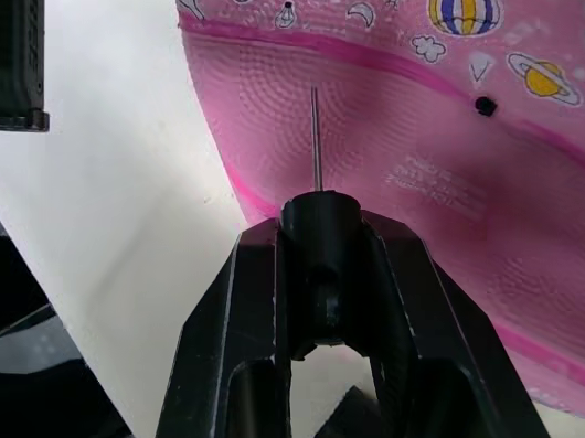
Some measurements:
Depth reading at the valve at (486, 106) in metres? About 0.138 meters
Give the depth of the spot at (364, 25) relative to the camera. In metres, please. About 0.136 meters
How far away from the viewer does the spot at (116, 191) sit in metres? About 0.277 meters
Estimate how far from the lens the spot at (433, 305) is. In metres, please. About 0.067 meters
